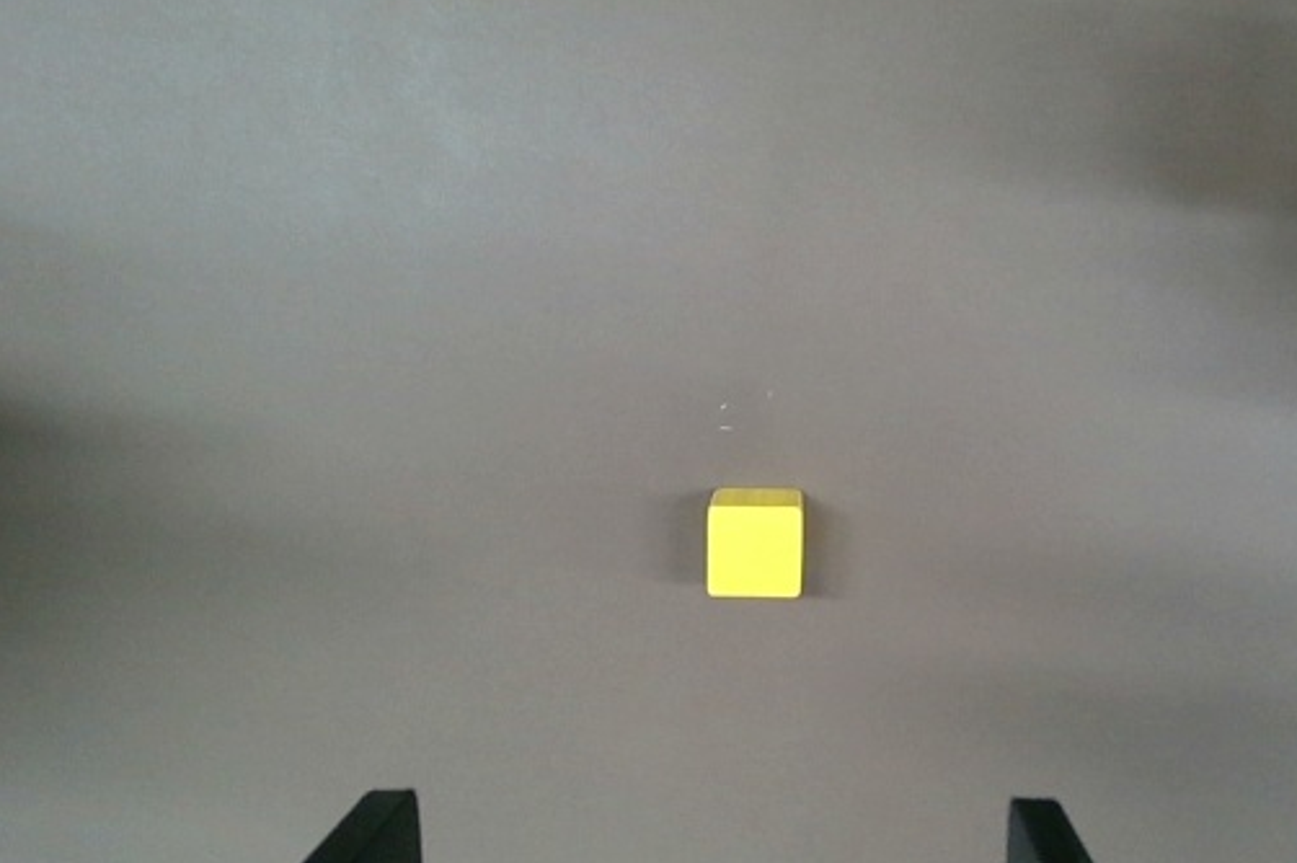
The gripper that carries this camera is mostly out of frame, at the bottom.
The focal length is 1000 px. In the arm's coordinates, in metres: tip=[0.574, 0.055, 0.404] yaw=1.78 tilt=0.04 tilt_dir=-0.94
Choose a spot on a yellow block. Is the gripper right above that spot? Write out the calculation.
Yellow block: at (758, 525)
Spot straight below the gripper: (791, 467)
Offset right in the image: about -0.016 m
Offset up in the image: about -0.021 m
Image right, in the arm's axes = (cos(yaw), sin(yaw)) = (cos(1.78), sin(1.78)) = (-0.208, 0.978)
Image up, in the arm's axes = (-sin(yaw), cos(yaw)) = (-0.978, -0.208)
Move = offset right * image right + offset up * image up = -0.016 * (-0.208, 0.978) + (-0.021) * (-0.978, -0.208) = (0.024, -0.011) m
Goal = tip + move = (0.574, 0.055) + (0.024, -0.011) = (0.598, 0.044) m
Length of the move = sqrt(0.024^2 + (-0.011)^2) = 0.026 m
Lined up (within 0.02 m)? 0.026 >= 0.02, so no
